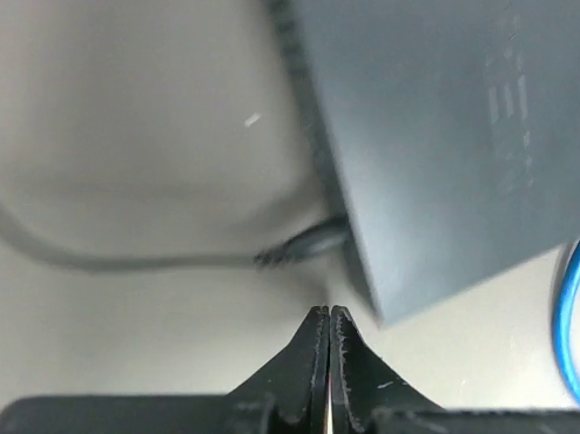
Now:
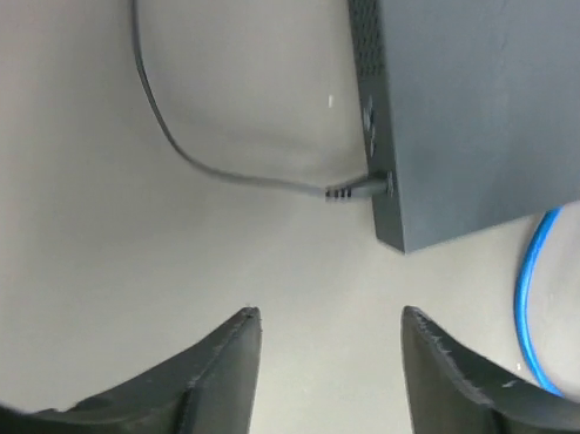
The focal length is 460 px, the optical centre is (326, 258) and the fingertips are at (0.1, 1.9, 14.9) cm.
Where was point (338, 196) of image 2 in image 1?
[276, 261]
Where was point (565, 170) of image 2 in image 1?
out of view
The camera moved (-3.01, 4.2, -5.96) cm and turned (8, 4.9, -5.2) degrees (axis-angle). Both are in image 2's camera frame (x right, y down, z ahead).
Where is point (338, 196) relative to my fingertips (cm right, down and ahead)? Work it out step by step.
Match in image 1: (276, 261)
Lens distortion: small
Without the rotation = (276, 261) rotated by (-8, -4.9, 5.2) degrees = (232, 320)
Disparity in y = 320 - 196 = 124 px
Pixels from centre = 320 - 258 = 62 px
Depth = (focal length * move down - pixels from centre * move ahead) / disparity = (460 * 4.2 - 62 * (-5.96)) / 124 = (1932 - (-369.52)) / 124 = 2301.52 / 124 = 18.6 cm
Right of the camera = (x - centre x) * depth / focal length = (338 - 326) * 18.6 / 460 = 0.5 cm
Down from the camera = (y - centre y) * depth / focal length = (196 - 258) * 18.6 / 460 = -2.5 cm
From the fingertips = (right, down, depth) - fingertips = (0.5, -2.5, 18.6) - (0.1, 1.9, 14.9) = (0.4, -4.4, 3.7) cm
Would closing now pinch that exact spot? no
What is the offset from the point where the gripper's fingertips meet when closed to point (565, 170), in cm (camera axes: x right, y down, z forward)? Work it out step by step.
Match in image 1: out of view, so can't triangulate
Estimated depth: about 21.1 cm
Right of the camera: about 11.1 cm
Down from the camera: about -4.1 cm
From the fingertips = (right, down, depth) - fingertips = (11.1, -4.1, 21.1) - (0.1, 1.9, 14.9) = (11.0, -6.0, 6.2) cm
Would closing now pinch that exact spot? no
